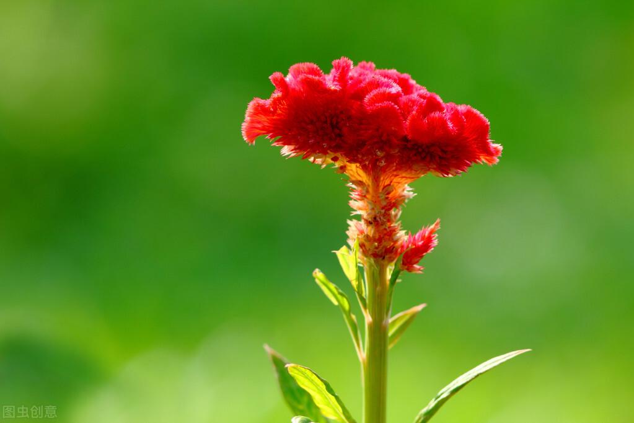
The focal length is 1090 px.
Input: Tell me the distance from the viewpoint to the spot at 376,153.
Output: 0.299 m
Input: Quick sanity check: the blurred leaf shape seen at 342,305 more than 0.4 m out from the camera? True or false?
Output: False
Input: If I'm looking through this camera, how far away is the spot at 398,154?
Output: 0.301 m
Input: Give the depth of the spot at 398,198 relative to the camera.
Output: 0.317 m
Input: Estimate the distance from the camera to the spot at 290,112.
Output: 0.301 m
